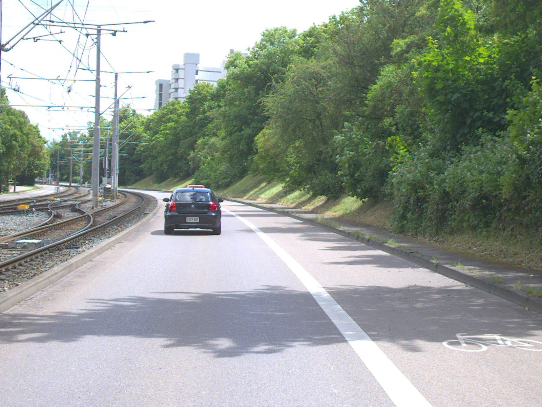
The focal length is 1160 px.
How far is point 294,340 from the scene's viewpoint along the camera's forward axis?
1150 cm

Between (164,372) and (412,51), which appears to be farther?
(412,51)

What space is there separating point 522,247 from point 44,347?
523 inches

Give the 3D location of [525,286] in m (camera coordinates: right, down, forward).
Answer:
(3.37, 1.09, 15.40)

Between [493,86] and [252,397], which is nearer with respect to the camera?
[252,397]

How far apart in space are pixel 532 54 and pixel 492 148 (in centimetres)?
250

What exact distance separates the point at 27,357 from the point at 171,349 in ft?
4.51

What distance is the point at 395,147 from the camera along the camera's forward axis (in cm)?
4072

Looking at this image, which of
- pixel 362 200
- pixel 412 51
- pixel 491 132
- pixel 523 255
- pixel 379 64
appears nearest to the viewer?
pixel 523 255

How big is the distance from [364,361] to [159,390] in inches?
86.9

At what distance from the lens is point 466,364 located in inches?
397

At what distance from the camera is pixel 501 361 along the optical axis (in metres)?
10.4

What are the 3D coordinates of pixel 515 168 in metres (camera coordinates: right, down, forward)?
(4.56, -0.64, 21.73)

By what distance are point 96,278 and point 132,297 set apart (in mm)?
3042

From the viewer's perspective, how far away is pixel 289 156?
67930 mm

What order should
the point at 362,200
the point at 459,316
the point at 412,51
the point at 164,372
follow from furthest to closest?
the point at 362,200, the point at 412,51, the point at 459,316, the point at 164,372

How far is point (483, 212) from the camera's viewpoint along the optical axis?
25177mm

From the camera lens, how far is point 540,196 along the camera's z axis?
2065cm

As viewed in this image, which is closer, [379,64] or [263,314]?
[263,314]

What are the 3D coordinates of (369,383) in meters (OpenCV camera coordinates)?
(0.76, 1.38, 8.98)

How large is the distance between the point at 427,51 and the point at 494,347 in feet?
76.9

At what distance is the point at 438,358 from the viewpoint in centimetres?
1041

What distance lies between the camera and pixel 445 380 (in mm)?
9173
